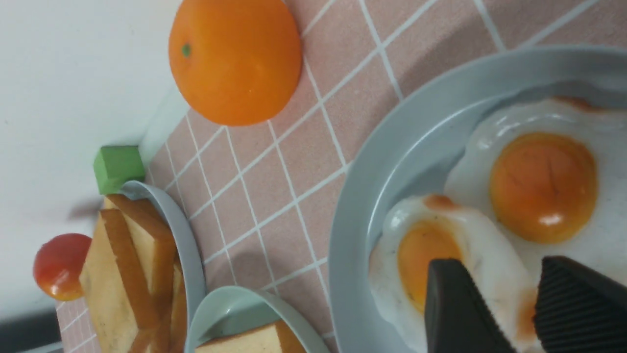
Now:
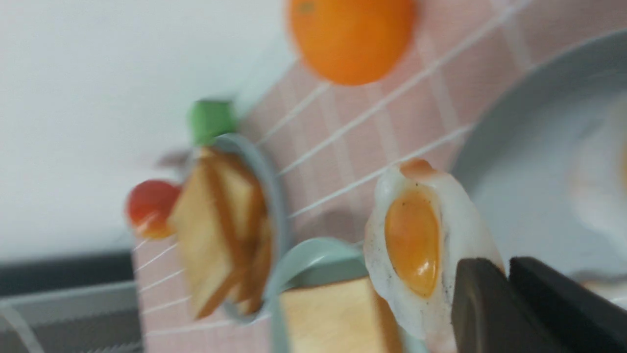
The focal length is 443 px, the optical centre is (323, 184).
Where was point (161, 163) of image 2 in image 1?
[74, 214]
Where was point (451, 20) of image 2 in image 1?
[333, 55]
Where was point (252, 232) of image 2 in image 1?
[164, 285]
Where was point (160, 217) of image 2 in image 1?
[72, 276]
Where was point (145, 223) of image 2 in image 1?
[55, 285]
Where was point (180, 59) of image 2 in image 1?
[71, 105]
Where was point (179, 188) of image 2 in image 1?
[90, 242]
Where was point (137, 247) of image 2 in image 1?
[58, 307]
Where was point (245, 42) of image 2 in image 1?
[142, 84]
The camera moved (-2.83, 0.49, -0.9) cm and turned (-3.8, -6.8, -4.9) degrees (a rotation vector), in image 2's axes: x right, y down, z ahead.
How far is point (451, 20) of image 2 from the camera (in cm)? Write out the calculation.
Match in image 1: (333, 55)
Lens distortion: small
Corrected for the turn = (333, 55) rotated by (3.8, 6.8, 4.9) degrees = (399, 24)
Shift in x = 399 - 451 = -52 px
Pixels from centre = 399 - 323 = 76 px
Depth = (focal length · move right - pixels from centre · move ahead) / shift = (443 · (-2.83) - 76 · (-0.9)) / (-52) = (-1253.69 - (-68.4)) / (-52) = -1185.29 / (-52) = 22.8 cm
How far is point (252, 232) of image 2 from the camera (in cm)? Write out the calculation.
Match in image 1: (164, 285)
Lens distortion: small
Corrected for the turn = (164, 285) rotated by (3.8, 6.8, 4.9) degrees = (216, 241)
Shift in x = 216 - 252 = -36 px
Pixels from centre = 216 - 323 = -107 px
Depth = (focal length · move right - pixels from centre · move ahead) / shift = (443 · (-2.83) - (-107) · (-0.9)) / (-36) = (-1253.69 - 96.3) / (-36) = -1349.99 / (-36) = 37.5 cm
